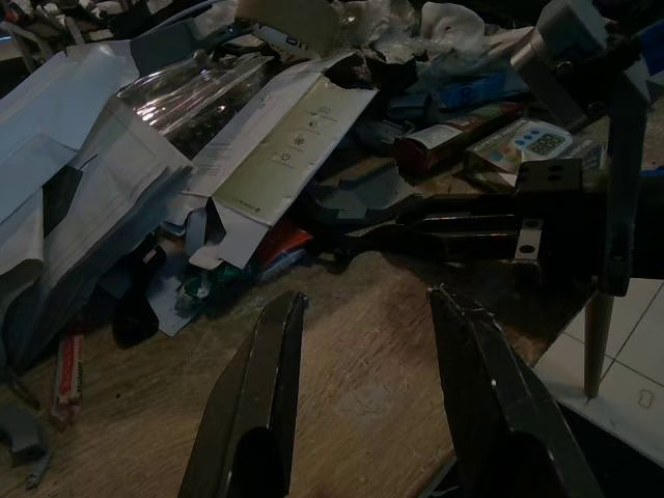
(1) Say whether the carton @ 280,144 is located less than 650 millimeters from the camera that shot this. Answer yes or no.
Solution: Yes.
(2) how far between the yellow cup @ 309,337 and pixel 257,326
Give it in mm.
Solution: Not in frame.
